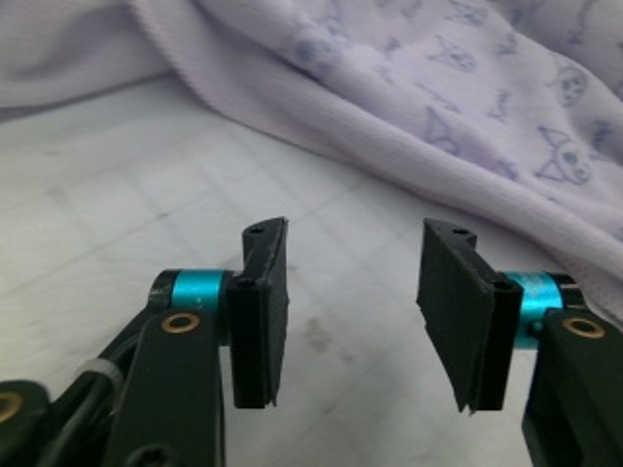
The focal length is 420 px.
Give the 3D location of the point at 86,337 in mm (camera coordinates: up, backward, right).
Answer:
(-25, -100, -53)

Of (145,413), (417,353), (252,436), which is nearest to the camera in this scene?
(145,413)

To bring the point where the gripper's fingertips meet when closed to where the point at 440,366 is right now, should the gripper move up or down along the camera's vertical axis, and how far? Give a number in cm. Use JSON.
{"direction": "down", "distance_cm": 3.0}

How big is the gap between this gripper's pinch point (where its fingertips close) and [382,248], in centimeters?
2.8

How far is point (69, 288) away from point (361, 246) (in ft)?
0.273

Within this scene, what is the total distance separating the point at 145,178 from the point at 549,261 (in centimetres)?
13.5

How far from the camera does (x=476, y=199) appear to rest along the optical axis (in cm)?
13.6

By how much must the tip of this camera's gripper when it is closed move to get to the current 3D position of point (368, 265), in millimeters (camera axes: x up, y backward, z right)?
(-3, -19, 8)

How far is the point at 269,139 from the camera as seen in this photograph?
15.4 centimetres

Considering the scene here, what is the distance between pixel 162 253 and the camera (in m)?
0.117

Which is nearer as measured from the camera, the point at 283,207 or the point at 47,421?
the point at 47,421

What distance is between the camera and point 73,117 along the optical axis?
0.449 ft

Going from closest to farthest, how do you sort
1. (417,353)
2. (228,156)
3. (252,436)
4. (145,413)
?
1. (145,413)
2. (252,436)
3. (417,353)
4. (228,156)

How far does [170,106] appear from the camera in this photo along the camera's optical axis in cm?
15.1

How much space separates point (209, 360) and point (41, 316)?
6.3cm

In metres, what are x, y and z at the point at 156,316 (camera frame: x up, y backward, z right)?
(-0.014, -0.071, -0.026)

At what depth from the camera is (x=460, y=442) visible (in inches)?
4.24

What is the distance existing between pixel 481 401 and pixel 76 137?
134mm

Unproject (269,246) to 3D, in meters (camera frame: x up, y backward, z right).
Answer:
(-0.002, -0.083, -0.008)

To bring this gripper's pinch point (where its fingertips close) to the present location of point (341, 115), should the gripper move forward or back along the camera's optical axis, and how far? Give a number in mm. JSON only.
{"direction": "forward", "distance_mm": 30}

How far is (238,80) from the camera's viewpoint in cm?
15.4

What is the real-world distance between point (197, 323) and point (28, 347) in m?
0.055

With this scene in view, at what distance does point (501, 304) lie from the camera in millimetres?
69

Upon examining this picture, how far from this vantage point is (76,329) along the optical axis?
10.0 cm

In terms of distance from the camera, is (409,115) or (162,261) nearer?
(162,261)

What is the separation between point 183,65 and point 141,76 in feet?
0.062

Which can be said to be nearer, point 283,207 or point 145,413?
point 145,413
